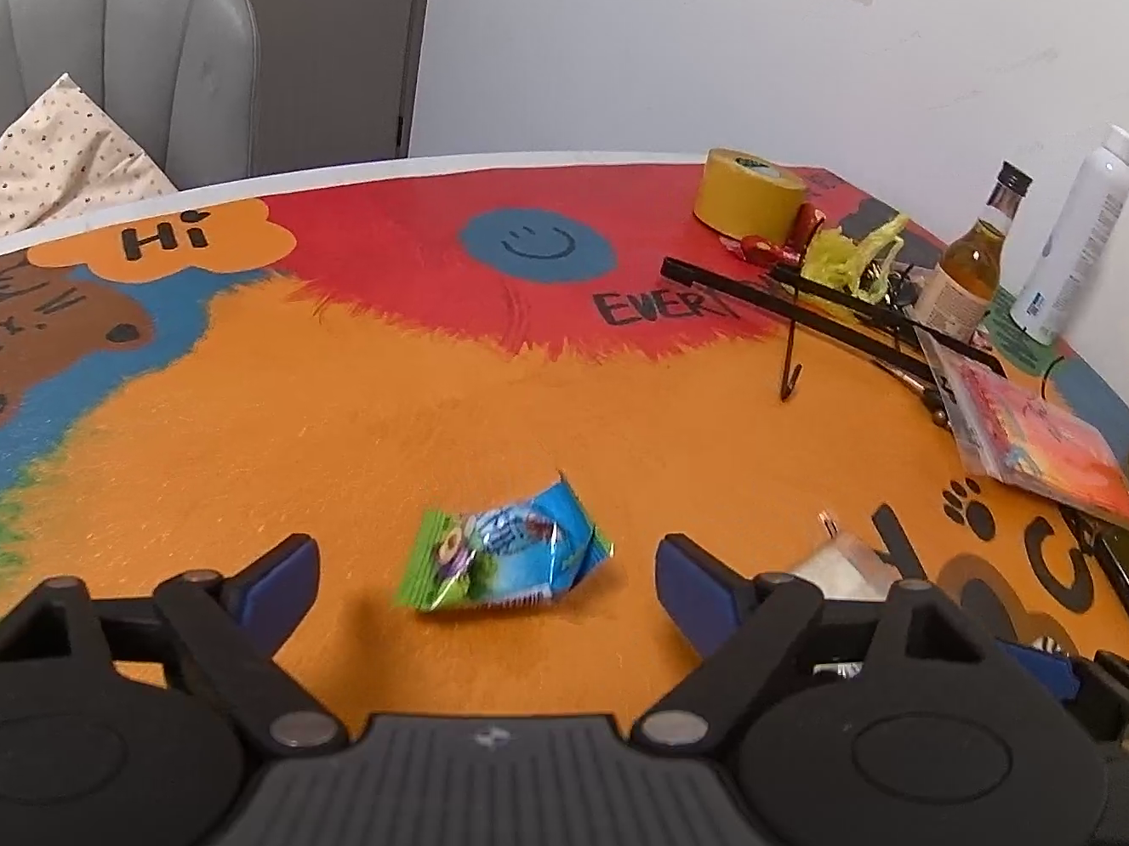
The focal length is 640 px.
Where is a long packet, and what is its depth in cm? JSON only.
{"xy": [527, 552], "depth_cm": 17.9}
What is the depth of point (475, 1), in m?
1.399
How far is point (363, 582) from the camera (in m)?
0.190
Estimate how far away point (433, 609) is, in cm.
17.1
